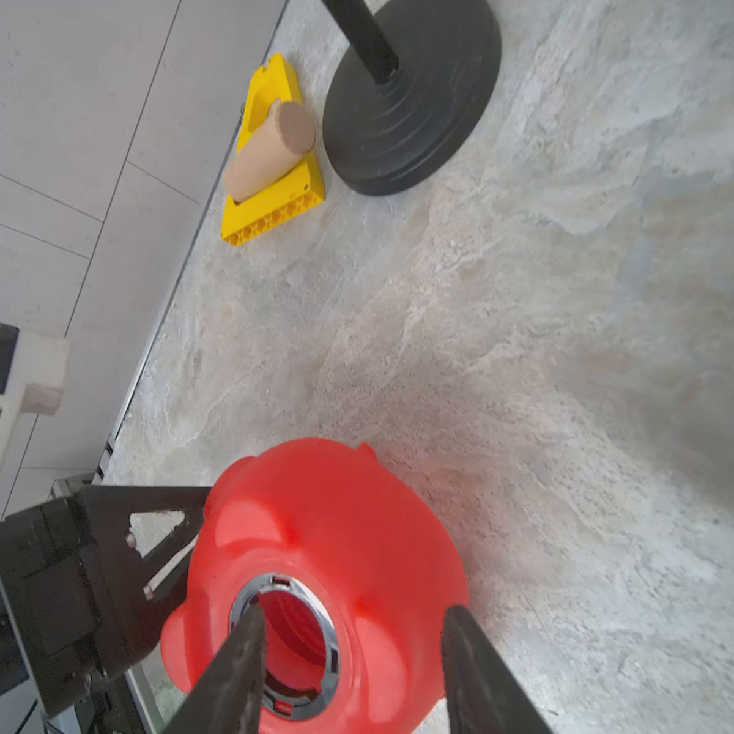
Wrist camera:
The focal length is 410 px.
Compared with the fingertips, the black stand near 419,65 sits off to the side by 36 mm to the right.
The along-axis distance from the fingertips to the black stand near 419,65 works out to 234 mm.
